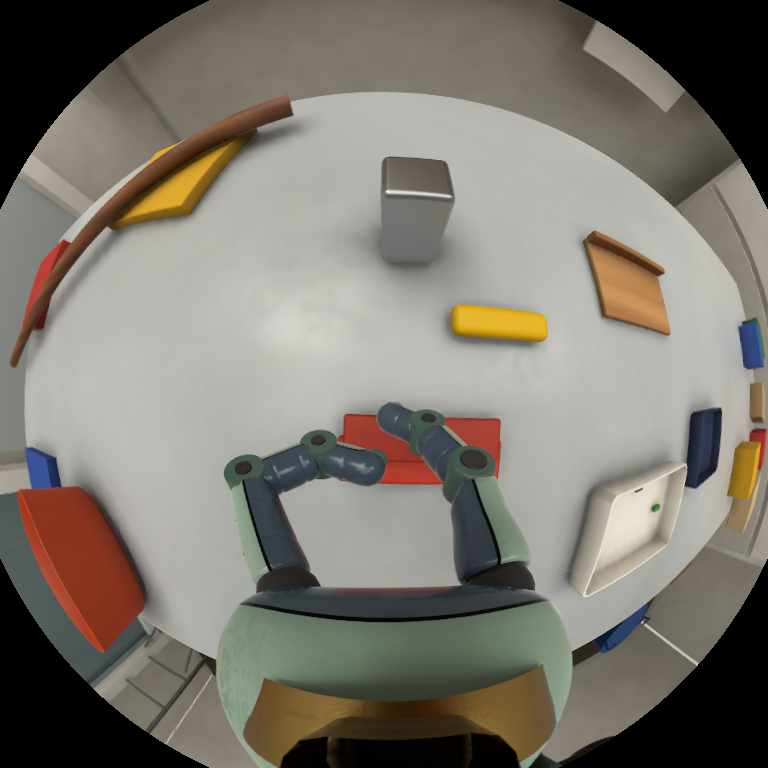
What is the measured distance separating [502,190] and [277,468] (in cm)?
26.0

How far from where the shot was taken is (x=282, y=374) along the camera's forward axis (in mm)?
152

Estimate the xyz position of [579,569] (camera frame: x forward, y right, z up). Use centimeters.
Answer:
(12.6, 16.3, -15.5)

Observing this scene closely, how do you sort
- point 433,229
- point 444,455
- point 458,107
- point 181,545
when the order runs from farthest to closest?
point 458,107
point 181,545
point 433,229
point 444,455

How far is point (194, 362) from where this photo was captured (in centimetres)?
15.2

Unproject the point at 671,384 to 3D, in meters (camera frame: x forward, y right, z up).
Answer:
(0.152, 0.324, -0.001)

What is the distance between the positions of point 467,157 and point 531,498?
303 millimetres

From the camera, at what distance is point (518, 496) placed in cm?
14.6

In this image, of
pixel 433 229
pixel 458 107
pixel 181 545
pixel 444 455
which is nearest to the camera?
pixel 444 455

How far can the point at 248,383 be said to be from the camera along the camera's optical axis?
0.151 meters

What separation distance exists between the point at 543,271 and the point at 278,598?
0.744ft

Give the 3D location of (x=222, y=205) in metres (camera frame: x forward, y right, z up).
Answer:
(0.164, -0.153, 0.169)

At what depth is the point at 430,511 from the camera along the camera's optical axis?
0.478ft

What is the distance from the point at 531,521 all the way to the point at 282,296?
238 mm

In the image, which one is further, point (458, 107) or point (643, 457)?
point (458, 107)

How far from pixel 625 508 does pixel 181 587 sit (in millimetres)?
439

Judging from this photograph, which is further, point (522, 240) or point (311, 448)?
point (522, 240)

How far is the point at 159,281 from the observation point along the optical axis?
0.518 ft

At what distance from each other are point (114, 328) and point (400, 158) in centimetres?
30.6

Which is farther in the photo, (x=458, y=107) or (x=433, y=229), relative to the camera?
(x=458, y=107)

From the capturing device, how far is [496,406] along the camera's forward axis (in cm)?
15.1

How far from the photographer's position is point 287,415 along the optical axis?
15.0cm

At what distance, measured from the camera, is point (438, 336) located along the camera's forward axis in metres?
0.154
